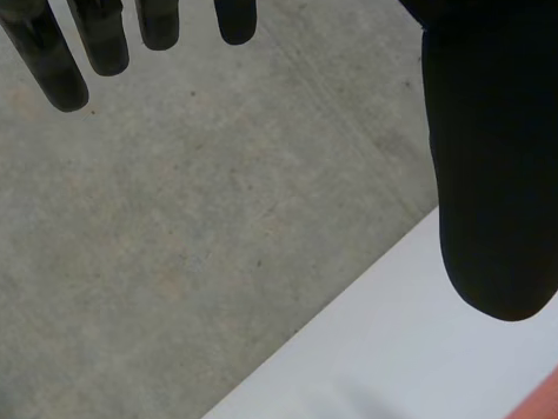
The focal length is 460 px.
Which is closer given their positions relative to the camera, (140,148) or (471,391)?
(471,391)

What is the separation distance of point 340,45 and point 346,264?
11.33 inches

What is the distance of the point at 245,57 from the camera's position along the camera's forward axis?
0.59m

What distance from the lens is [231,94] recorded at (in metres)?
0.58

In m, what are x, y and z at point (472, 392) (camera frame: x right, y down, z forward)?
(0.124, 0.118, 0.301)

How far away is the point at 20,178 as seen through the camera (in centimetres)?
53.1

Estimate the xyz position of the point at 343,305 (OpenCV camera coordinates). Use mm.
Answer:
(78, 117, 567)

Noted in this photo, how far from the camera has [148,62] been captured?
22.17 inches

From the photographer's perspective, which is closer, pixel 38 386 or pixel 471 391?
pixel 471 391

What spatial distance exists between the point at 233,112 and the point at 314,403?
1.161ft

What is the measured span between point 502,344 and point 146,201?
409mm

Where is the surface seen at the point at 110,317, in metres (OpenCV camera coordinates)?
(-0.207, 0.132, 0.552)

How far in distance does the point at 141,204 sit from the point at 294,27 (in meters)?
0.30

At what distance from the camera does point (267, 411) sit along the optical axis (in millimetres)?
468

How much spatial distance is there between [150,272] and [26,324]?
0.519ft

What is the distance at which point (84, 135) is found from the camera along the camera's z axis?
0.55 metres

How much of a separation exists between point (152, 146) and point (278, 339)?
292 mm

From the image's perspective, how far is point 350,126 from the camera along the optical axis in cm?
61.7

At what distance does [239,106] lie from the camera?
586 millimetres

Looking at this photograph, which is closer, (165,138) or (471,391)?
(471,391)

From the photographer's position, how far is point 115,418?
1.810 feet
